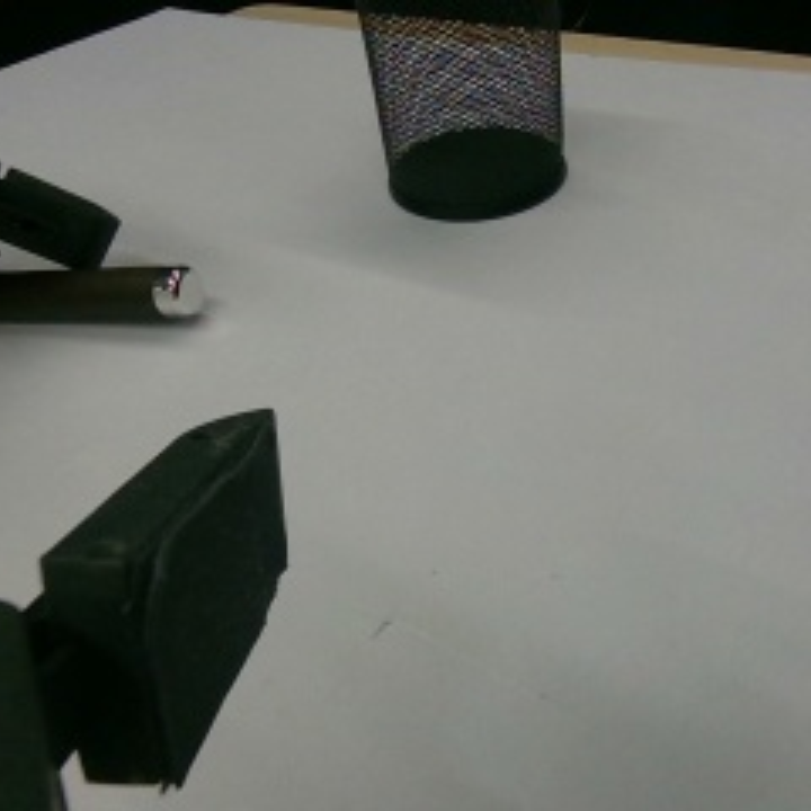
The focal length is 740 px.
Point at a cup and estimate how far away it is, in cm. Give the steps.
Position in the image: (461, 103)
Endpoints: (380, 112), (562, 106)
Apparent size = sqrt((562 - 380)^2 + (112 - 106)^2) = 182 px
Actual size: about 7.6 cm
Depth = focal length * actual size / apparent size = 740 * 7.6 / 182 = 30.9 cm
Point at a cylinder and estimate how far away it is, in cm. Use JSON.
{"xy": [38, 295], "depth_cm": 27.9}
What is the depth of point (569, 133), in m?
0.373
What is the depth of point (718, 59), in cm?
48.5
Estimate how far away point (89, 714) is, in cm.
6.6
